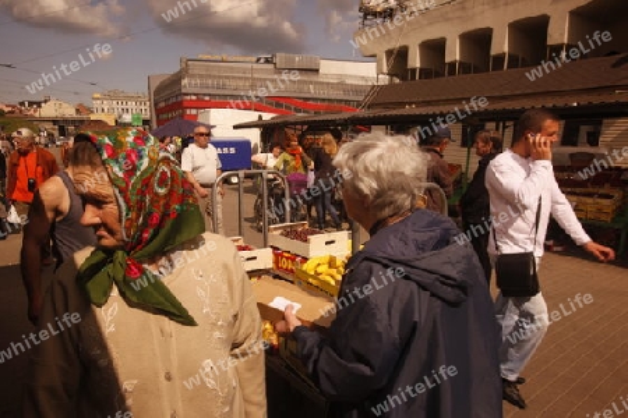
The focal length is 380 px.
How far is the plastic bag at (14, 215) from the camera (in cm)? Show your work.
Edges: (10, 205), (20, 223)
Actual size ~ 38.5 cm
Size in pixels = sqrt((20 - 10)**2 + (223 - 205)**2) = 21 px
Depth = focal length * actual size / size in pixels = 380 * 38.5 / 21 = 696.7 cm
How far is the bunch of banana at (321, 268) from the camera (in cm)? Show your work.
Edges: (301, 267), (344, 267)
Actual size ~ 38.4 cm
Size in pixels = 344 - 301 = 43 px
Depth = focal length * actual size / size in pixels = 380 * 38.4 / 43 = 339.3 cm
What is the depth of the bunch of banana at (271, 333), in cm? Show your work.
Edges: (268, 320), (270, 346)
Actual size ~ 18.9 cm
Size in pixels = sqrt((270 - 268)**2 + (346 - 320)**2) = 26 px
Depth = focal length * actual size / size in pixels = 380 * 18.9 / 26 = 276.2 cm
